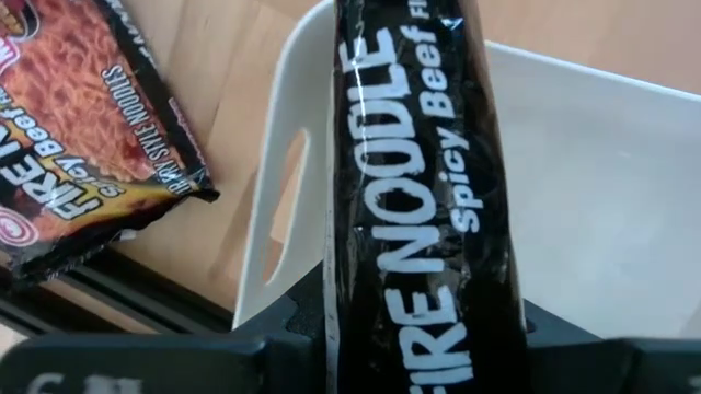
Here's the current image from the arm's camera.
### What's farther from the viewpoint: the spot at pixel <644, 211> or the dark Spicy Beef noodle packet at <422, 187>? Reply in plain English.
From the camera's viewpoint, the farther of the spot at pixel <644, 211> and the dark Spicy Beef noodle packet at <422, 187> is the spot at pixel <644, 211>.

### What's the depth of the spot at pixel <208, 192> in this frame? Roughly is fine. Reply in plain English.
Looking through the camera, the spot at pixel <208, 192> is about 7 inches away.

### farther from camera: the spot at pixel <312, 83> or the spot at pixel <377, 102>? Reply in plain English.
Of the spot at pixel <312, 83> and the spot at pixel <377, 102>, the more remote from the camera is the spot at pixel <312, 83>.

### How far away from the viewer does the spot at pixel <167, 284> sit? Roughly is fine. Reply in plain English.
The z-distance from the camera to the spot at pixel <167, 284> is 8 inches.

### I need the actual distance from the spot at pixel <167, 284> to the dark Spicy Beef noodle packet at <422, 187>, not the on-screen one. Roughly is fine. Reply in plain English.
The estimated distance from the dark Spicy Beef noodle packet at <422, 187> to the spot at pixel <167, 284> is 8 inches.

